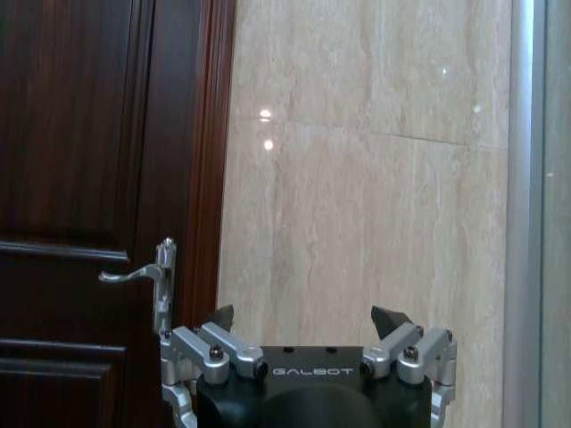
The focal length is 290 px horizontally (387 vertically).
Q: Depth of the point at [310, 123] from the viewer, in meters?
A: Roughly 0.505 meters from the viewpoint.
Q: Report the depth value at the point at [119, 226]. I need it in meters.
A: Depth: 0.566 meters.
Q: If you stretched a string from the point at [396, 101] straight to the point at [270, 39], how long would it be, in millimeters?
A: Close to 241 millimeters.
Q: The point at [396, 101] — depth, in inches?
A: The camera is 20.4 inches from the point at [396, 101].
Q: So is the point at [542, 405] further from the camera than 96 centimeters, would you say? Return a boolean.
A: False
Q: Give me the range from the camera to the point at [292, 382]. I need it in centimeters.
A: Roughly 12.1 centimeters from the viewpoint.
